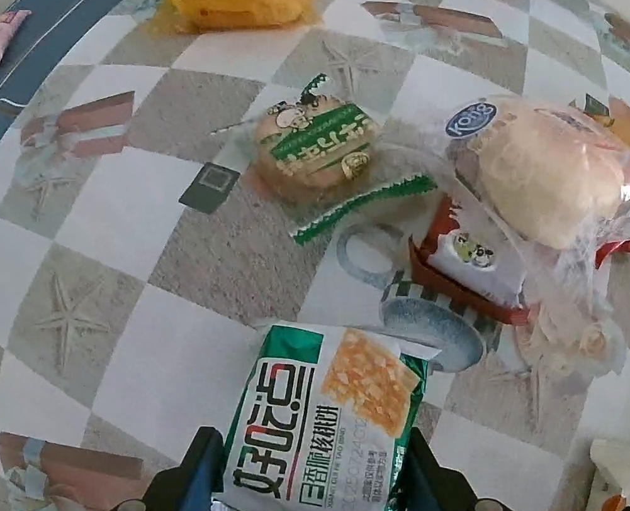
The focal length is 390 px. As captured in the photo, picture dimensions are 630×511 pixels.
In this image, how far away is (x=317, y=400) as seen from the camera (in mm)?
100

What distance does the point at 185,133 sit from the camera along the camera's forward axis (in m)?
0.19

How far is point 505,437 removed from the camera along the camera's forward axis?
129 millimetres

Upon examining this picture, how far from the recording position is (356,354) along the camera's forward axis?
0.11 metres

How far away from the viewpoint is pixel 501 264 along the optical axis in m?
0.13

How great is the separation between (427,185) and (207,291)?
10.1 centimetres

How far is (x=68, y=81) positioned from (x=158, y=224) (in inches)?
6.42

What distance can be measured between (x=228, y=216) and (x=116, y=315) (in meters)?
0.07

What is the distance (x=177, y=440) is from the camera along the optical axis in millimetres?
131

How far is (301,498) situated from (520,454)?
3.83 inches

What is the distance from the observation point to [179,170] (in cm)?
17.7

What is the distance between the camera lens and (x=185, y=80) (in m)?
0.20

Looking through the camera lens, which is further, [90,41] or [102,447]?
[90,41]

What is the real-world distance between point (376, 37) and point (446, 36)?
0.154ft

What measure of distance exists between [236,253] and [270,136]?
0.168 feet

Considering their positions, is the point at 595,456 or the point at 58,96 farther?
the point at 58,96

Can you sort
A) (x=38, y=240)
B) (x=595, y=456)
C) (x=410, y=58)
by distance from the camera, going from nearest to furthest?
(x=595, y=456) < (x=38, y=240) < (x=410, y=58)

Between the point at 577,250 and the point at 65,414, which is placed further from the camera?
the point at 65,414

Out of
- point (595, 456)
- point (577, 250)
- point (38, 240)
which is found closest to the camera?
point (577, 250)

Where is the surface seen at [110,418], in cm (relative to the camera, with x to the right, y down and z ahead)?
(-8.6, 6.4, 13.5)

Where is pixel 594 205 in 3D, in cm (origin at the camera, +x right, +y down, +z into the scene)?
(8.1, -1.9, 9.1)

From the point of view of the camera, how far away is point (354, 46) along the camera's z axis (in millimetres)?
208

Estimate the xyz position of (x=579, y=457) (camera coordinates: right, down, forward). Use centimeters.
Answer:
(11.8, 8.0, 12.3)
